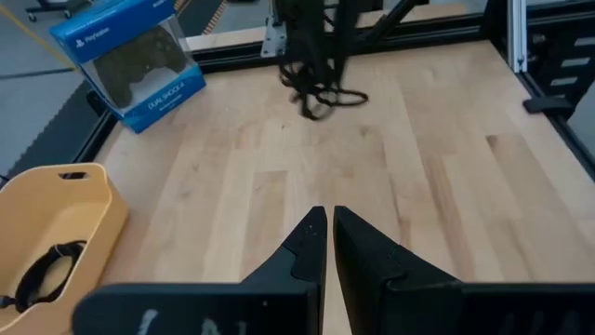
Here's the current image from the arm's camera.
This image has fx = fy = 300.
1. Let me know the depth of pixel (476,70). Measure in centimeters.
51.8 cm.
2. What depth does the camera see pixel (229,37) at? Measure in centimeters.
71.1 cm.
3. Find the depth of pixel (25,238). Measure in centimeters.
39.6 cm.
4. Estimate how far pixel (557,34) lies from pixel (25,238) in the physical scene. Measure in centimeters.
92.3 cm.
